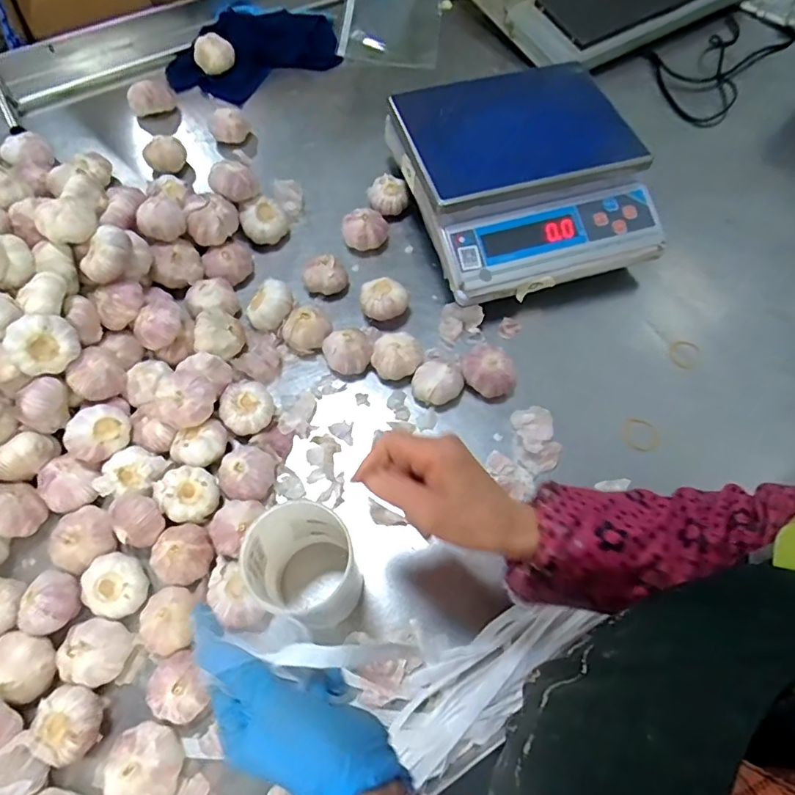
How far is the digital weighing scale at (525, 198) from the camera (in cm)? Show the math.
Edge pixels: (424, 226), (651, 154)
Actual size ≈ 31.6 cm
Apparent size = sqrt((651 - 424)^2 + (226 - 154)^2) = 238 px
Focal length ≈ 530 px
Distance from the camera = focal length * actual size / apparent size = 530 * 31.6 / 238 = 70.4 cm
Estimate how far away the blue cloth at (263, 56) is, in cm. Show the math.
Edge pixels: (170, 86), (330, 20)
Actual size ≈ 29.1 cm
Apparent size = sqrt((330 - 170)^2 + (86 - 20)^2) = 173 px
Distance from the camera = focal length * actual size / apparent size = 530 * 29.1 / 173 = 89.2 cm
